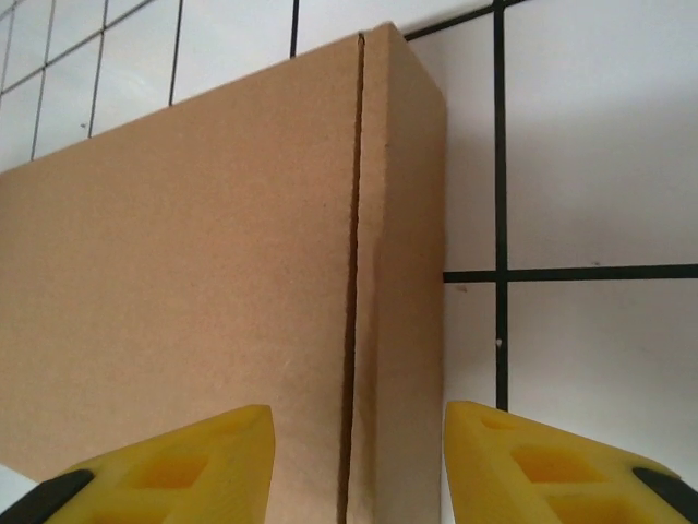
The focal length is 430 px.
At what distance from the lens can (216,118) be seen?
151 mm

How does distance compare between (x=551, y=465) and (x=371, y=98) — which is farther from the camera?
(x=371, y=98)

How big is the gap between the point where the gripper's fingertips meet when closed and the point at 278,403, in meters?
0.035

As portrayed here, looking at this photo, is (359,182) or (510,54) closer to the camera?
(359,182)

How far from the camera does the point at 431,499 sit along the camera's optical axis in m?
0.138

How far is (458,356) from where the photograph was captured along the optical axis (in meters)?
0.149

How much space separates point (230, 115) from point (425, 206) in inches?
2.89

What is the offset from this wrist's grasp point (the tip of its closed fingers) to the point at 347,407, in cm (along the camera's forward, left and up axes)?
(1.7, 0.2, -0.2)

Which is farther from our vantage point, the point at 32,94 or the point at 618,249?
the point at 32,94

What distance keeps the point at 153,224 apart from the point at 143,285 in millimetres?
23

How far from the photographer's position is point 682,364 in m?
0.115

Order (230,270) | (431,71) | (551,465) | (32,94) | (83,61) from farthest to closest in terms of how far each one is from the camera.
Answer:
(32,94), (83,61), (431,71), (230,270), (551,465)

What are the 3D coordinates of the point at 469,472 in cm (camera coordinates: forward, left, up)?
(7.4, -2.1, -3.5)

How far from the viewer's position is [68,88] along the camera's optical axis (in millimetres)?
354

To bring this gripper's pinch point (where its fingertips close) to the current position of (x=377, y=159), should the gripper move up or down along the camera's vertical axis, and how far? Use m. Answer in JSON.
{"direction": "up", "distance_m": 0.063}

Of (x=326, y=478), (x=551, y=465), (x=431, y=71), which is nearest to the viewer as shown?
(x=551, y=465)

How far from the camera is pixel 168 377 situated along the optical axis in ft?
0.483

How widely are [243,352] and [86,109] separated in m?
0.302

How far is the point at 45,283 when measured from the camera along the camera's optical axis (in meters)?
0.207

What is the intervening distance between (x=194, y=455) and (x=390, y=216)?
7.5 centimetres

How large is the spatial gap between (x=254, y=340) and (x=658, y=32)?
6.01 inches

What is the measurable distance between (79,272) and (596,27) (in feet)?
0.726

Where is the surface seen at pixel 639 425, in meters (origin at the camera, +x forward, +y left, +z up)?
(0.119, -0.081, -0.044)

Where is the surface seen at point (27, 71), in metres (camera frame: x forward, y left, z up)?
(0.409, 0.307, 0.187)

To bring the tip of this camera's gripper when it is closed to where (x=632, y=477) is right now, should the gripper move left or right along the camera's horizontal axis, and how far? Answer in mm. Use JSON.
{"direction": "right", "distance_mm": 38}

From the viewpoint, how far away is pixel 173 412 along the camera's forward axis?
144 millimetres

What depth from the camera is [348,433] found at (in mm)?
110
